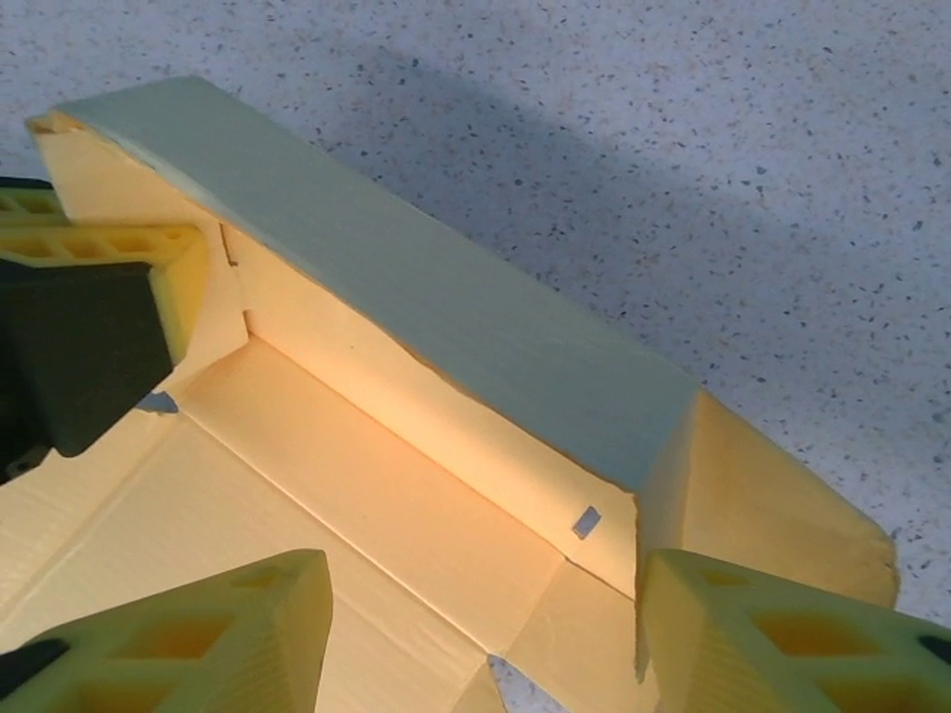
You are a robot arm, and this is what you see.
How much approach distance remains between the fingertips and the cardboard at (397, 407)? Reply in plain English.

Close to 10.4 centimetres.

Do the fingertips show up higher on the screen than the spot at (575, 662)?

Yes.

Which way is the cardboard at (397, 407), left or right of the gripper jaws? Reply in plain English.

Left, no doubt.

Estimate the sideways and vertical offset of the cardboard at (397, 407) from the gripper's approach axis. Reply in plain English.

Shift 2.9 centimetres to the left and 3.0 centimetres down.

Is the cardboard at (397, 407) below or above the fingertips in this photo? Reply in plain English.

In the photo, the cardboard at (397, 407) is above the fingertips.

